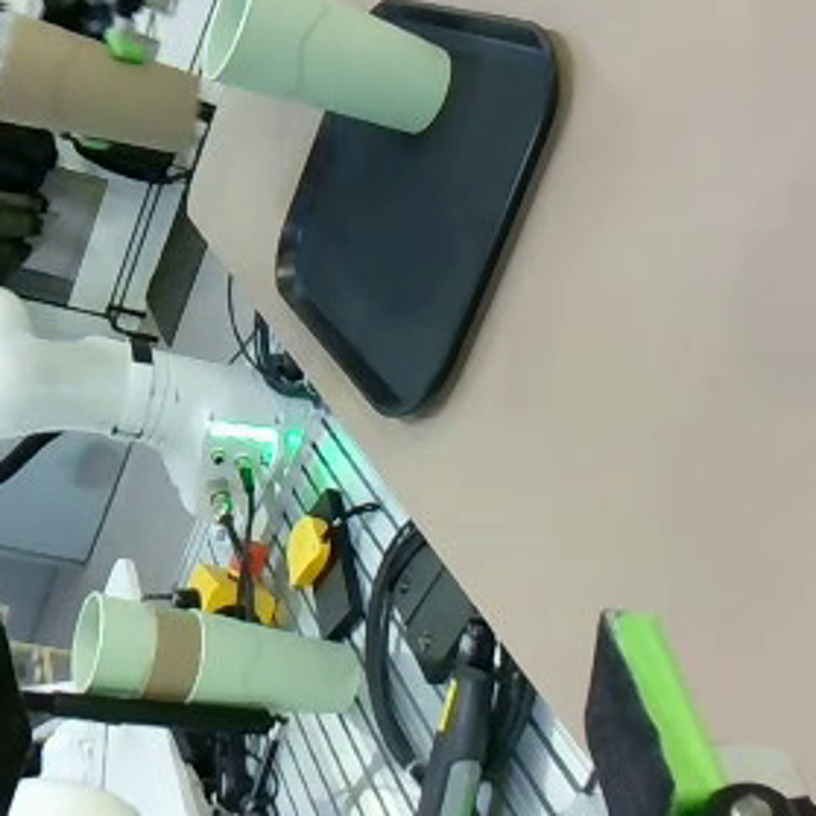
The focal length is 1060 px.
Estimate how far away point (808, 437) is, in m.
0.38
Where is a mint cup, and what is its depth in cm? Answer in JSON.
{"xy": [282, 39], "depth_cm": 66.5}
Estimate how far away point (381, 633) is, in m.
0.90
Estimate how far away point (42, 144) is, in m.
4.16
